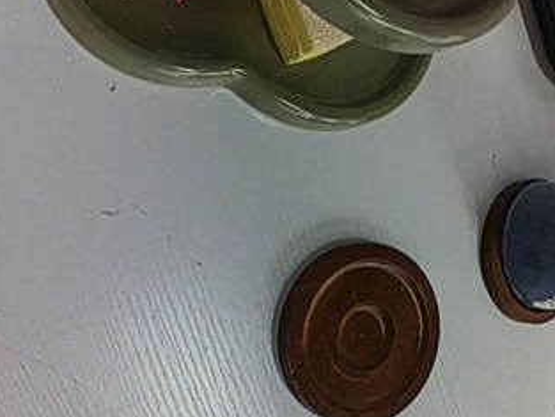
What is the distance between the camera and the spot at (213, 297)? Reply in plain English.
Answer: Looking through the camera, the spot at (213, 297) is about 31.3 centimeters away.
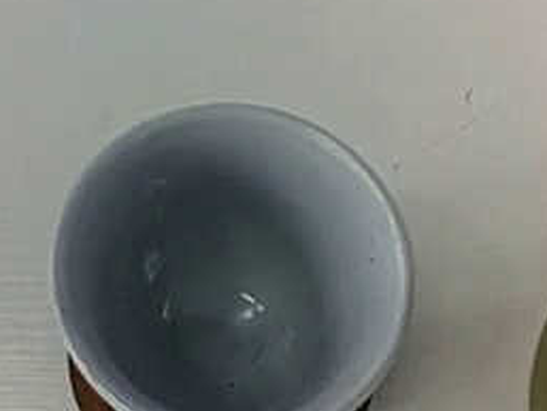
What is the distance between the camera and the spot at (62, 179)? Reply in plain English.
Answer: Looking through the camera, the spot at (62, 179) is about 28.3 centimeters away.
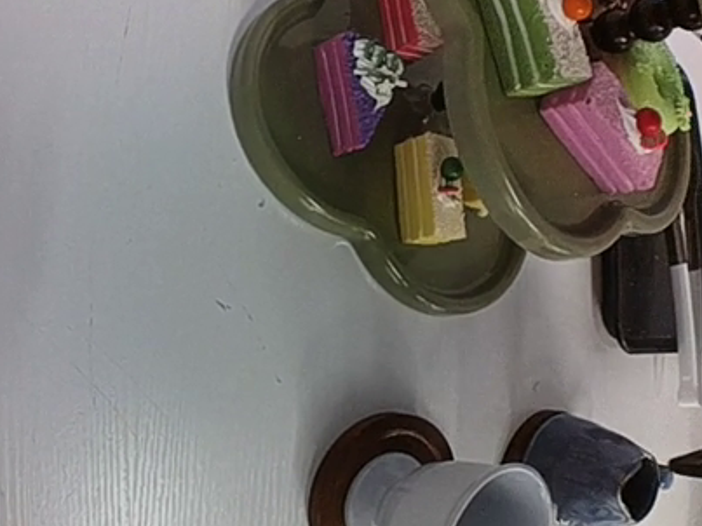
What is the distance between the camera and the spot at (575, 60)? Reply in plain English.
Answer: Looking through the camera, the spot at (575, 60) is about 23.9 centimeters away.
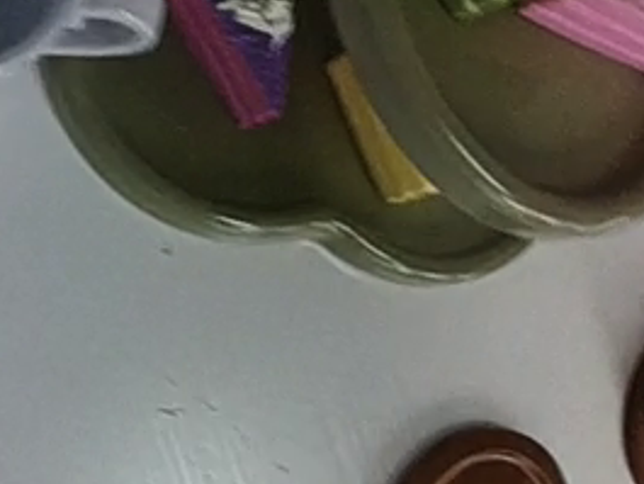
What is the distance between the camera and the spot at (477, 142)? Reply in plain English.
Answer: Looking through the camera, the spot at (477, 142) is about 20.8 centimeters away.
